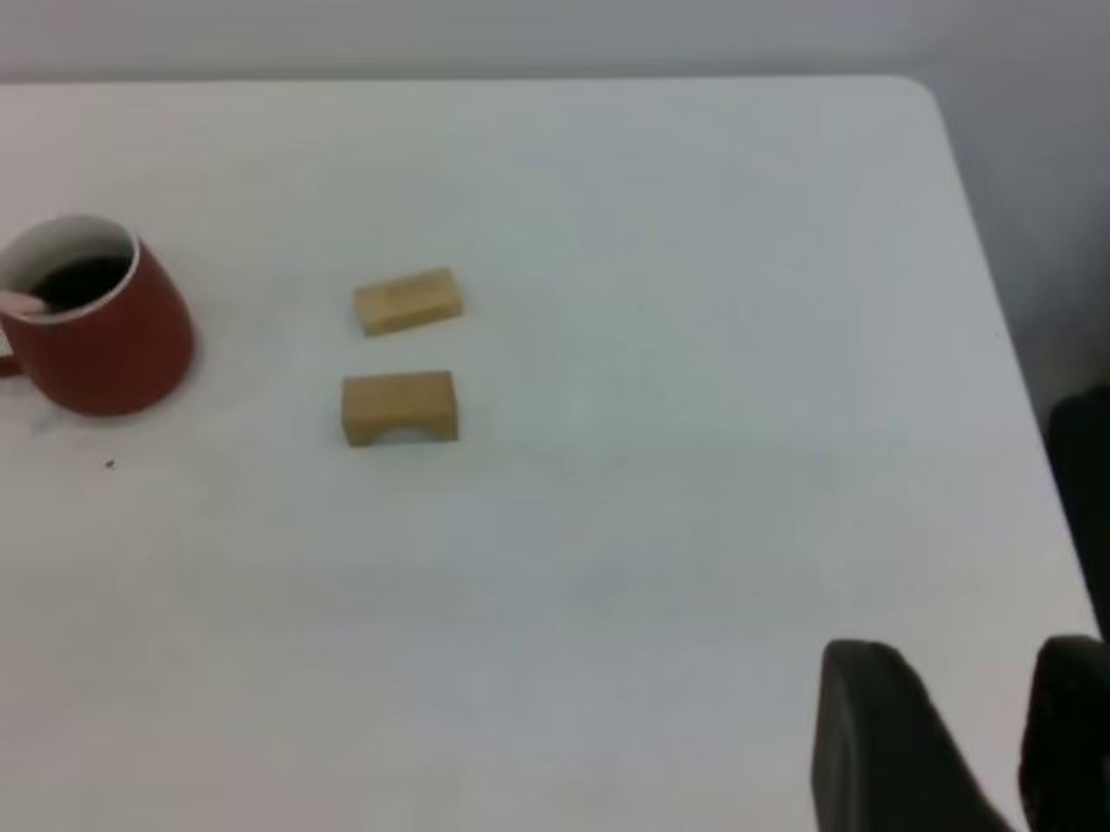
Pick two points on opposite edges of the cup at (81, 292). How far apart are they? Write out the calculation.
Real size ≈ 11.2 cm
Opposite edges: (45, 221), (140, 410)
Size in pixels = √((140 − 45)² + (410 − 221)²) = 212 px
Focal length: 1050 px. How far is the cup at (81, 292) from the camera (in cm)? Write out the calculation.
Depth = focal length × real size ÷ size in pixels = 1050 × 11.2 ÷ 212 = 55.5 cm
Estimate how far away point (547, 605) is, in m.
0.533
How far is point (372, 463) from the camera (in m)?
0.583
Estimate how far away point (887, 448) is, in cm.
58.9
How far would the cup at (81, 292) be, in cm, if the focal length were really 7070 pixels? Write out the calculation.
Depth = focal length × real size ÷ size in pixels = 7070 × 11.2 ÷ 212 = 373.5 cm
